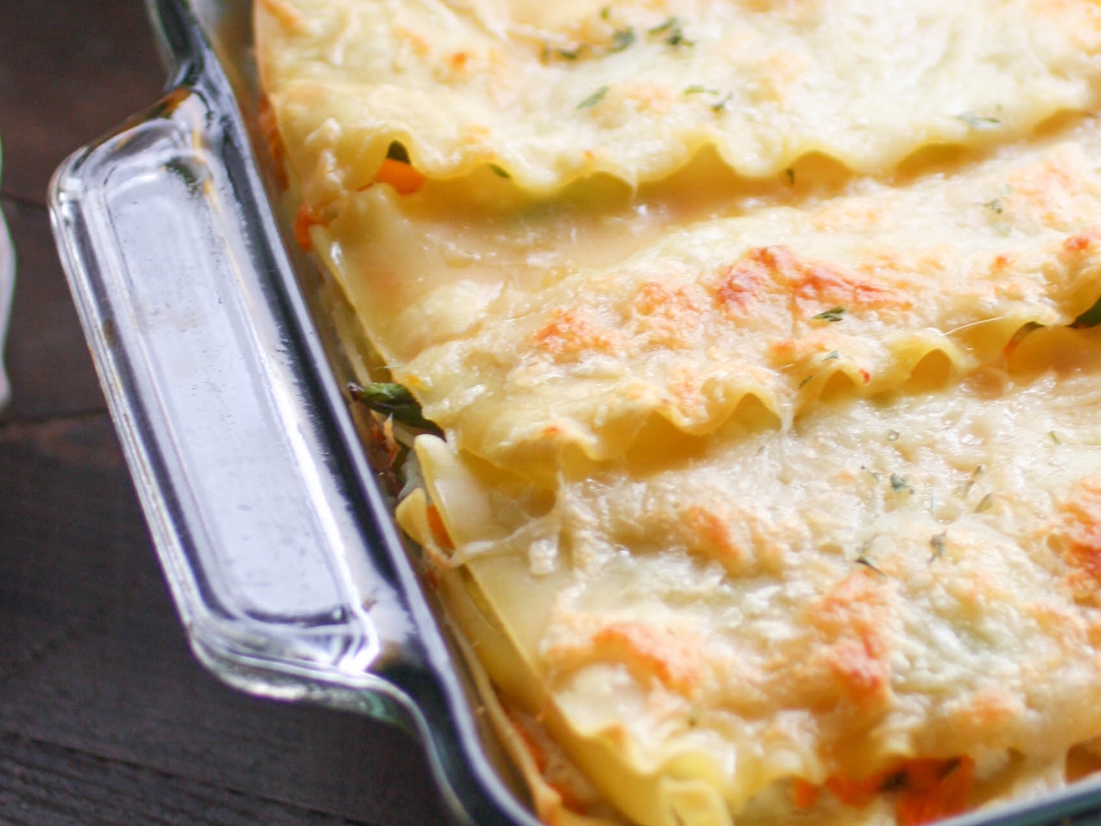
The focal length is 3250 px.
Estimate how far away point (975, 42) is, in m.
0.441
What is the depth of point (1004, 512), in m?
0.382
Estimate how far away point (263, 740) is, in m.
0.415
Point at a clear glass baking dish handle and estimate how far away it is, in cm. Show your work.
Location: (225, 414)
Edges: (120, 130), (330, 700)
Span in pixels = sqrt((330 - 120)**2 + (700 - 130)**2) = 607 px
Physical span ~ 7.1 cm
Distance from the camera = focal length * physical span / span in pixels = 3250 * 7.1 / 607 = 38.0 cm
